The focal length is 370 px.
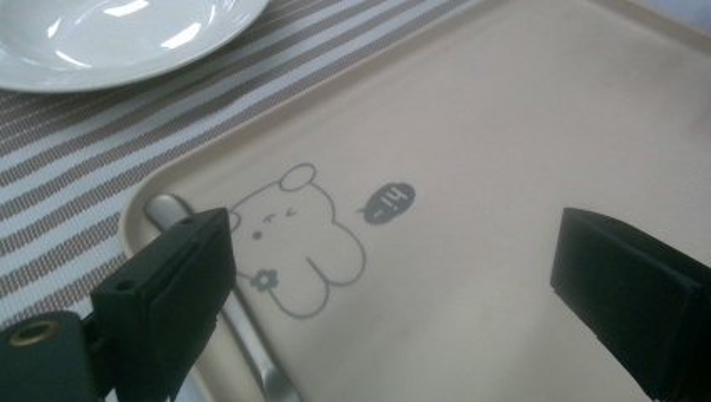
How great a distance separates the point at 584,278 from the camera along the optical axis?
83 millimetres

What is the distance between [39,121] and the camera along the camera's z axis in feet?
0.711

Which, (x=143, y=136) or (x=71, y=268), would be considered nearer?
(x=71, y=268)

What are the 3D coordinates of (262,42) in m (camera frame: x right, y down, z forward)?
(-0.067, -0.114, 0.259)

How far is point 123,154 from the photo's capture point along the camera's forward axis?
0.669ft

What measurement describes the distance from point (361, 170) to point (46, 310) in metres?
0.158

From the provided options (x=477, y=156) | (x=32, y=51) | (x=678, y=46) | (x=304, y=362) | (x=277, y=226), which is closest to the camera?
(x=304, y=362)

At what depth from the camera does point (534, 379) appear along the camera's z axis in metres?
0.148

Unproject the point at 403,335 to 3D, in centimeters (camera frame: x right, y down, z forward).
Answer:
(2.0, 5.7, 15.5)

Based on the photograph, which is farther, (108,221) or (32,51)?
(32,51)

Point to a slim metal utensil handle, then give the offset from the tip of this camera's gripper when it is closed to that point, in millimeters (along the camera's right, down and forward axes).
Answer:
(249, 334), offset (-55, 49, 40)

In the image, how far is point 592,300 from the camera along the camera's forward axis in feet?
0.264

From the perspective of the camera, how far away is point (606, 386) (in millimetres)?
147

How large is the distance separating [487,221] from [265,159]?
122 mm

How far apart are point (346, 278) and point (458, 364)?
0.195 ft

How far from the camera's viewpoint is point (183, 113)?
22.2cm

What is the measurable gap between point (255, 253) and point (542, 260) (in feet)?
0.452

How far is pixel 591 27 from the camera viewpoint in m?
0.276
